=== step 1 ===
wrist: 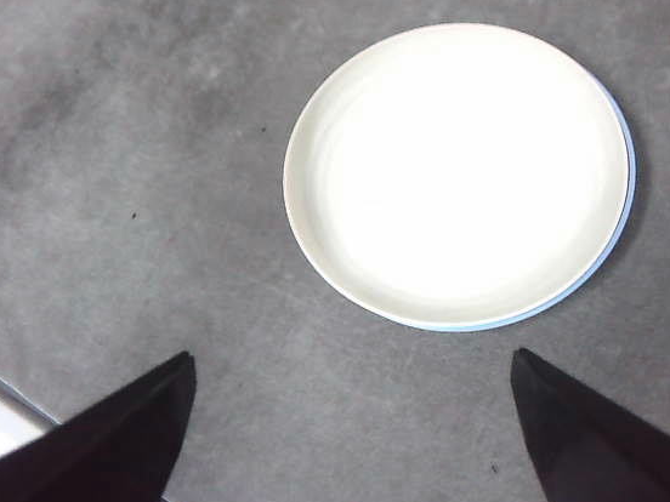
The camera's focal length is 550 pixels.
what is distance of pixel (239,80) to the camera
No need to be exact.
441 millimetres

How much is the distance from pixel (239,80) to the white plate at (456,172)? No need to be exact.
199 millimetres

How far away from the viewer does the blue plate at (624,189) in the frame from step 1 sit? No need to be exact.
301 millimetres

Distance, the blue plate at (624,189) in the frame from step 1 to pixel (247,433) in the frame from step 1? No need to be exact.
265 millimetres

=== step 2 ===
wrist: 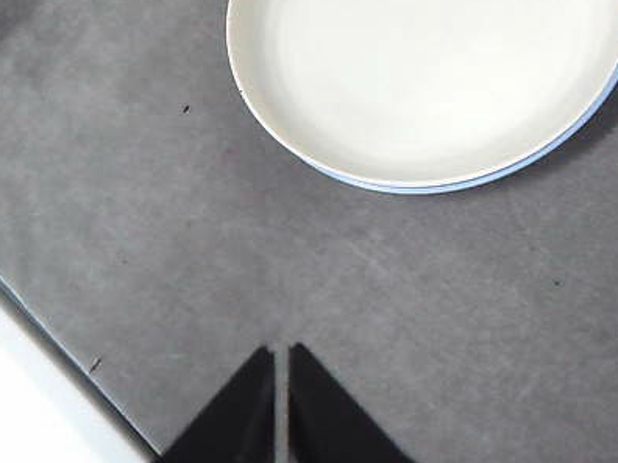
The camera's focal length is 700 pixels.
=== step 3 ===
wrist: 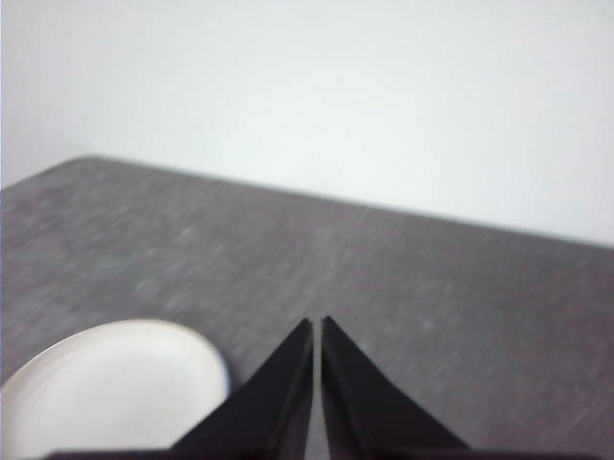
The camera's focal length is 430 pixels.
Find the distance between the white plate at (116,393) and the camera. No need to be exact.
436 millimetres

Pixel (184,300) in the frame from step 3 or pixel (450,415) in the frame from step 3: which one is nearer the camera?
pixel (450,415) in the frame from step 3

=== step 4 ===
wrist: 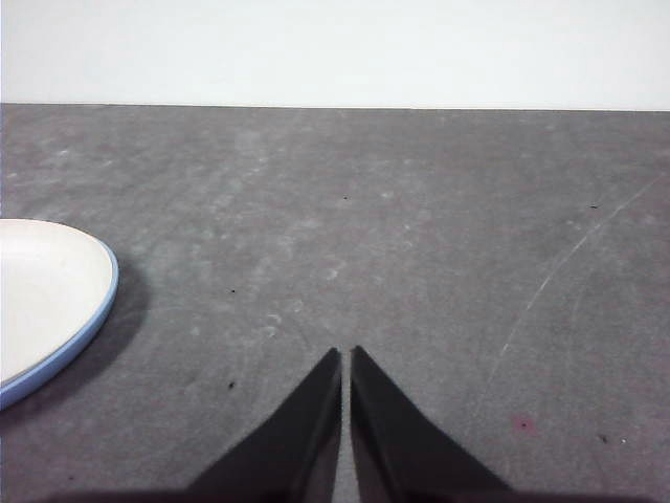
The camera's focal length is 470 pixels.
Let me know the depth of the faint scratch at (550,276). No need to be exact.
348 millimetres

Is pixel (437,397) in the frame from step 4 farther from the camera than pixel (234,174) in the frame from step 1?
no

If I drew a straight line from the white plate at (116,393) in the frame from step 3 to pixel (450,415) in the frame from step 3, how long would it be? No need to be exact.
332 millimetres

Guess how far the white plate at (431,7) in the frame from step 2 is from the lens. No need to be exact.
385 millimetres

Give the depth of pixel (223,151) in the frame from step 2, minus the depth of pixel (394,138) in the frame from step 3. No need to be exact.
-319 millimetres

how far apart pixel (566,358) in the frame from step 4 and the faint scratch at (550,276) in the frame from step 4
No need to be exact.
84 millimetres

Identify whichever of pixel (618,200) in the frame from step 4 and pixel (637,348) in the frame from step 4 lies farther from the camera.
pixel (618,200) in the frame from step 4

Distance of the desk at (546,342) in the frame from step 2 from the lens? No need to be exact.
324 millimetres

